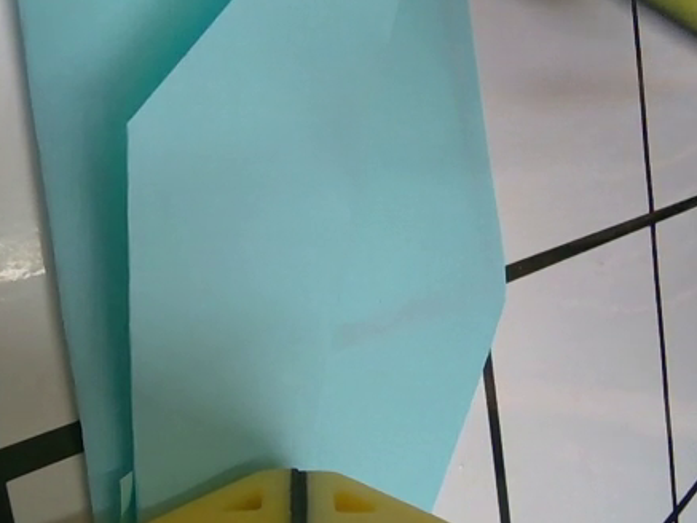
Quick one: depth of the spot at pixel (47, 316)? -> 72 millimeters.
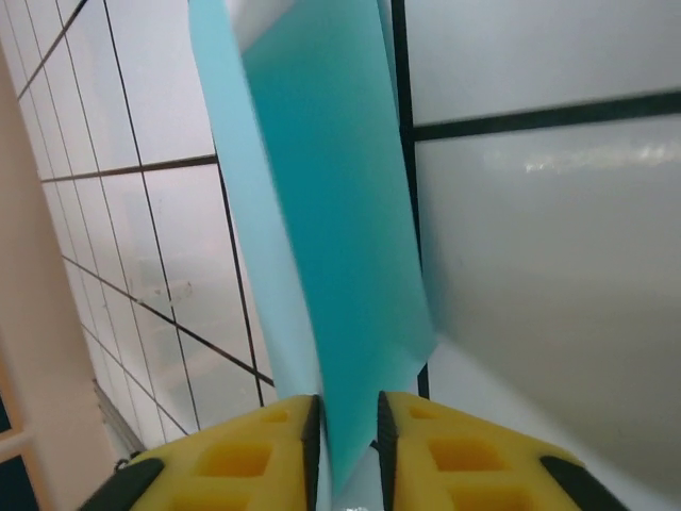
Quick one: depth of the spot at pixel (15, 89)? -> 513 millimeters.
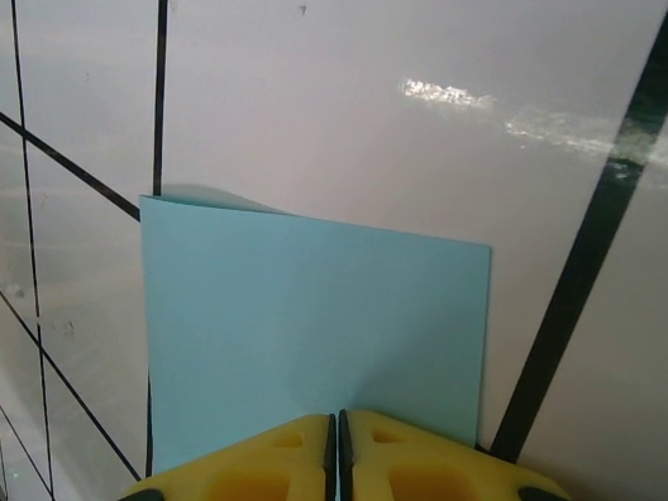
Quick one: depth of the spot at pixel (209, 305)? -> 120 millimeters.
